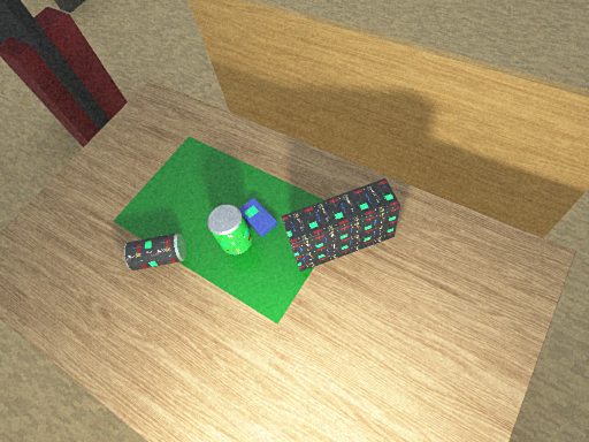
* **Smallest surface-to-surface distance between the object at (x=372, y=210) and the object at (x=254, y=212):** 6.4 cm
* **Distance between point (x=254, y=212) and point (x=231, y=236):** 12.4 cm
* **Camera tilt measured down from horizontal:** 60°
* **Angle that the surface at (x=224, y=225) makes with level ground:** 1°
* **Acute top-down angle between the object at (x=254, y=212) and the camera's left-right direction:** 50°
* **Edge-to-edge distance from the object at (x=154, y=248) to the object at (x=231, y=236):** 8.3 cm
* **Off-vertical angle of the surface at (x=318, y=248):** 0°
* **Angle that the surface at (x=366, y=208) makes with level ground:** 1°
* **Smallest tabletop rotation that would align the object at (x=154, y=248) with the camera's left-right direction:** 8°
